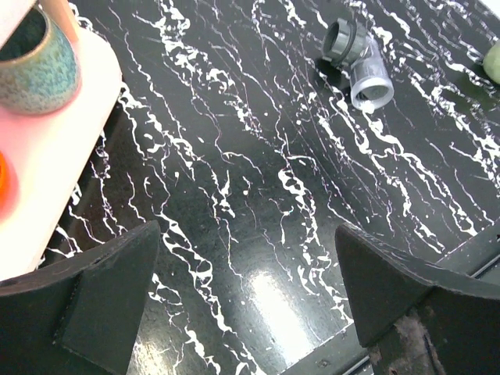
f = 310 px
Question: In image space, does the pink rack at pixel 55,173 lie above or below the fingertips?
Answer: above

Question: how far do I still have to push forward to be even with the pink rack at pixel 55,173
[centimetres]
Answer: 15.1

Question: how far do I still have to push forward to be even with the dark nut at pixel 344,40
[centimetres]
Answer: 36.8

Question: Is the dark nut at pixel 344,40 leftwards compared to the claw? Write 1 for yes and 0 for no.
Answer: 0

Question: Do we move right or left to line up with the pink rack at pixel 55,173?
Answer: left

